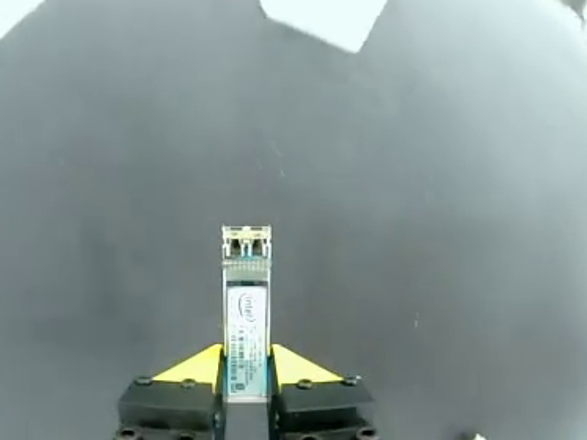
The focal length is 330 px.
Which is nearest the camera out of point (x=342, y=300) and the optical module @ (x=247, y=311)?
the optical module @ (x=247, y=311)
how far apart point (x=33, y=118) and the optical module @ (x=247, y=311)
19.3 cm
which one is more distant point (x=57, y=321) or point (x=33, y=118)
point (x=33, y=118)
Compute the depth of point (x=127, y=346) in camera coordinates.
13.3 cm
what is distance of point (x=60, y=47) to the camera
18.3 cm
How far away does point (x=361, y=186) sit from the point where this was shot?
18.2 cm
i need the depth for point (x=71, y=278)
13.8 cm
